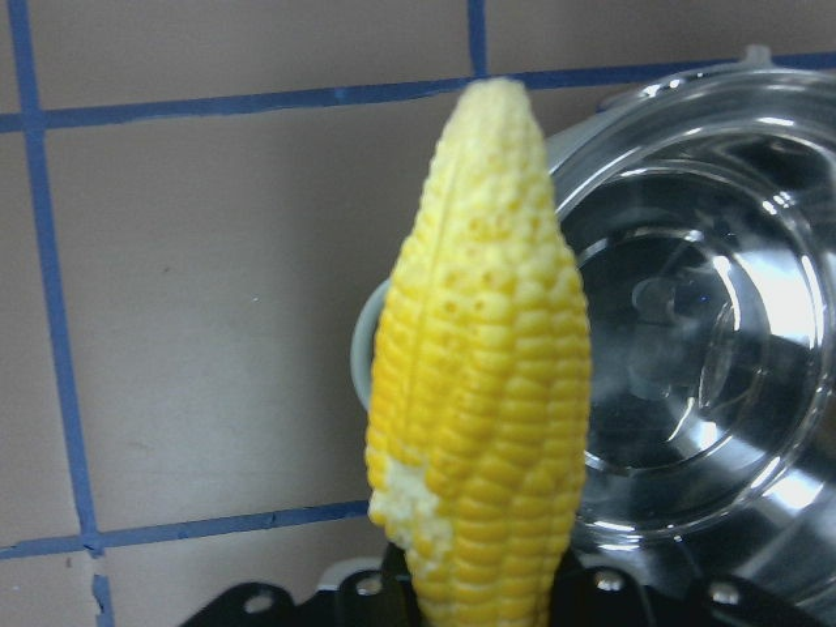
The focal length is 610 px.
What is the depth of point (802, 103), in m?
0.241
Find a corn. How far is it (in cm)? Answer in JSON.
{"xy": [480, 410], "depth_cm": 10.6}
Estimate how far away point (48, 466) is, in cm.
34.9
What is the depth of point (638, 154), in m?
0.242
